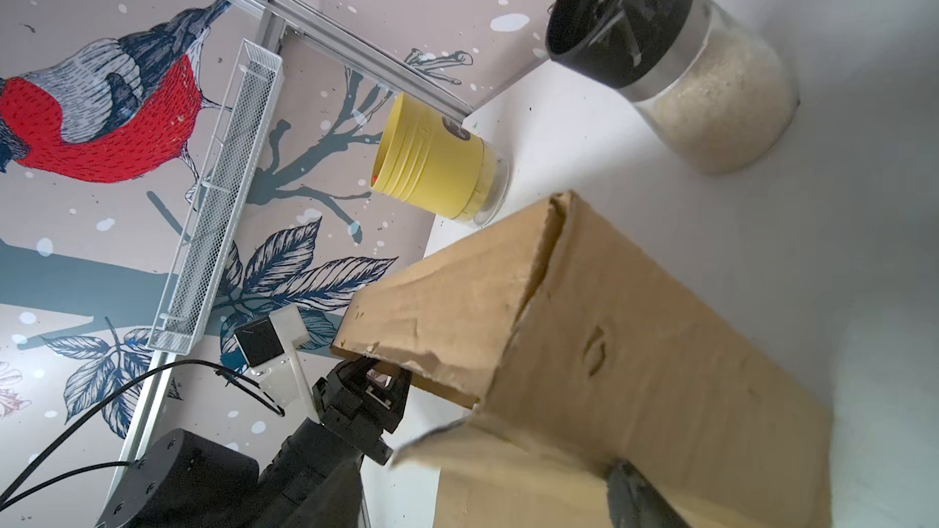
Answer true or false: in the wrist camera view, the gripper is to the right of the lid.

false

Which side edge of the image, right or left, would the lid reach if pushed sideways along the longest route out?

left

